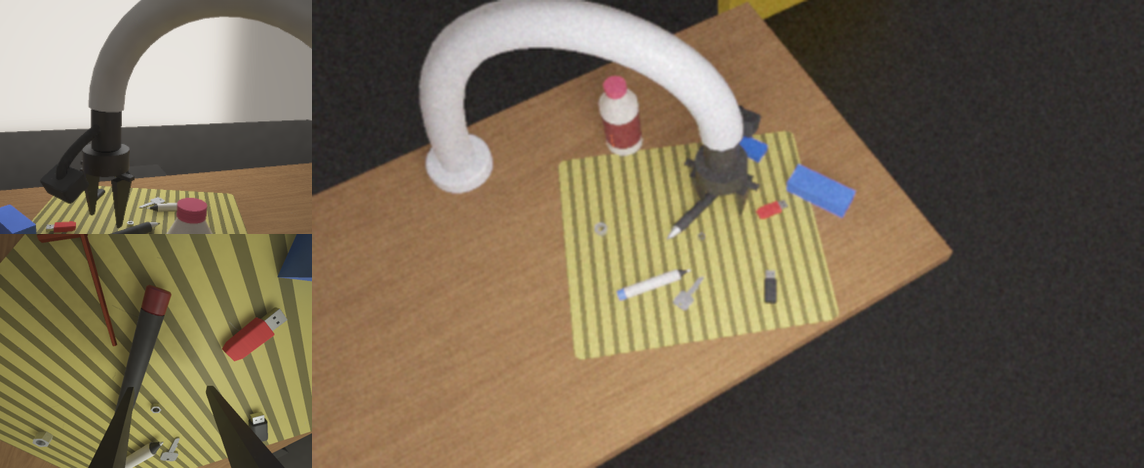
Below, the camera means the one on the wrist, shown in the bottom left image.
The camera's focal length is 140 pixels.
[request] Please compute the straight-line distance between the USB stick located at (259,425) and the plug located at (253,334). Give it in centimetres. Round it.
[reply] About 11 centimeters, straight-line.
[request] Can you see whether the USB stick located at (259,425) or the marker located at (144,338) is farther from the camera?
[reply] The USB stick is the more distant one.
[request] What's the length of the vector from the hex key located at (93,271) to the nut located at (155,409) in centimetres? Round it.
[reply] Approximately 13 centimeters.
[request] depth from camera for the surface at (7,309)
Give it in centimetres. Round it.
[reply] It's about 10 centimeters away.
